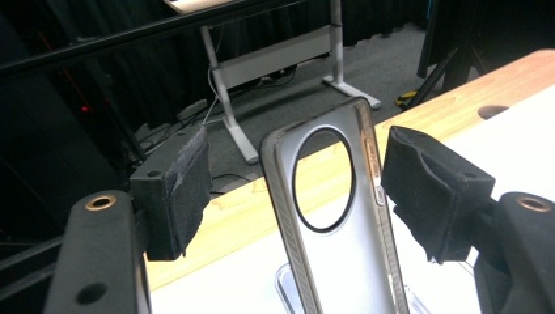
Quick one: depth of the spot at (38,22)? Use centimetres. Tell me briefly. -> The camera is 103 centimeters from the spot at (38,22).
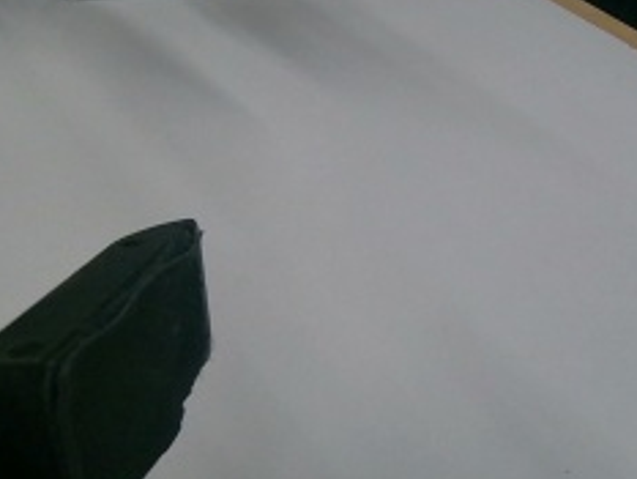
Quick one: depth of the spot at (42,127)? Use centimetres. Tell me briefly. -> The camera is 25 centimeters from the spot at (42,127).
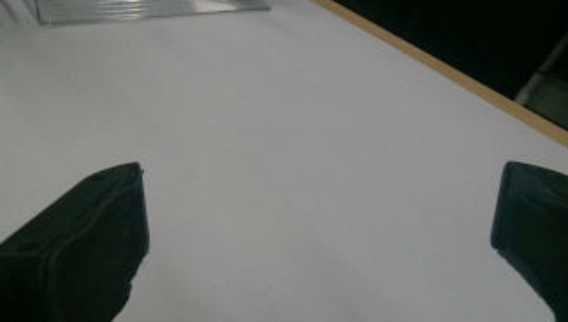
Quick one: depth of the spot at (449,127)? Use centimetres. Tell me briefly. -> The camera is 34 centimeters from the spot at (449,127).
